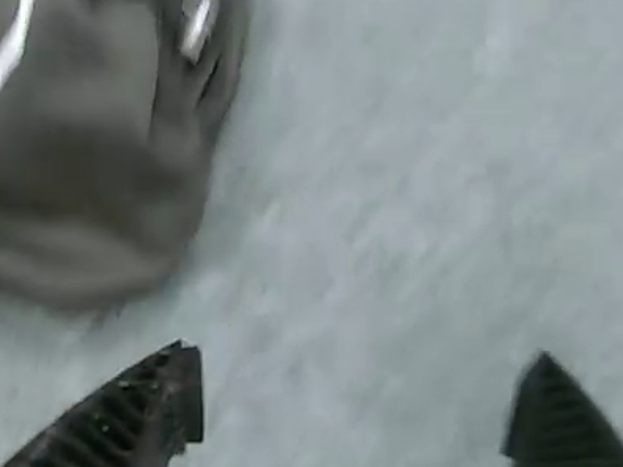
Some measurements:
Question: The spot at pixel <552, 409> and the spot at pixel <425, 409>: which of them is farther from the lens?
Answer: The spot at pixel <425, 409>.

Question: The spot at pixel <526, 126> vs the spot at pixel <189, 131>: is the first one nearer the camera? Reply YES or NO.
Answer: NO

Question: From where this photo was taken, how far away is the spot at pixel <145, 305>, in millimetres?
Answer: I'd estimate 285 mm.

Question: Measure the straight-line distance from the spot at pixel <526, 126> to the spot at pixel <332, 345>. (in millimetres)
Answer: I get 133 mm.

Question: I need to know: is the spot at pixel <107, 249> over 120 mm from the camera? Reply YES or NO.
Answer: YES

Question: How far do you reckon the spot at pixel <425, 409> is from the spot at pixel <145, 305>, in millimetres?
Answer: I'd say 137 mm.

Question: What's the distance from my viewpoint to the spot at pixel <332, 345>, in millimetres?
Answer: About 313 mm from the camera.

